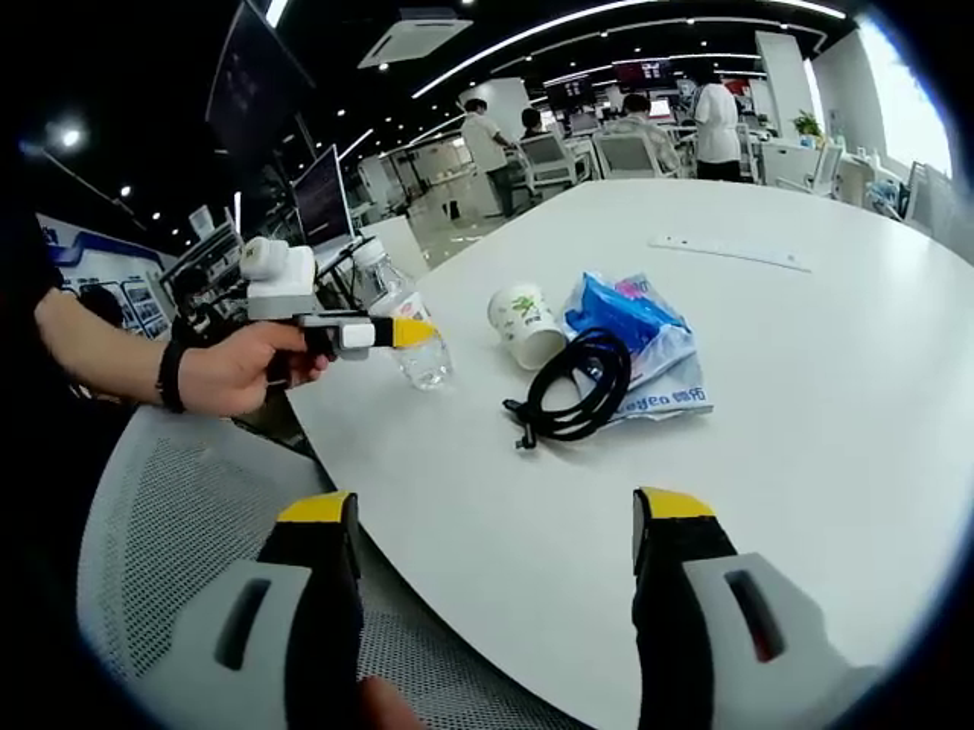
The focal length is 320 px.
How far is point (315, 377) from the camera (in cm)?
27.0
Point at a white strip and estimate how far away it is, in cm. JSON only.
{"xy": [740, 254], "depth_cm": 37.2}
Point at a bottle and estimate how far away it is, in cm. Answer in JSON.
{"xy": [425, 358], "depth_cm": 31.8}
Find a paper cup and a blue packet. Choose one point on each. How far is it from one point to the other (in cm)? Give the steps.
Paper cup: pixel (527, 323), depth: about 31.0 cm
Blue packet: pixel (630, 327), depth: about 27.6 cm
Difference across the image: about 9.3 cm
Depth difference = 31.0 - 27.6 = 3.4 cm
Straight-line distance = sqrt(difference across the image^2 + depth difference^2) = sqrt(9.3^2 + 3.4^2) = 9.9 cm
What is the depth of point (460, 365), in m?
0.384
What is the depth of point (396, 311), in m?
0.307
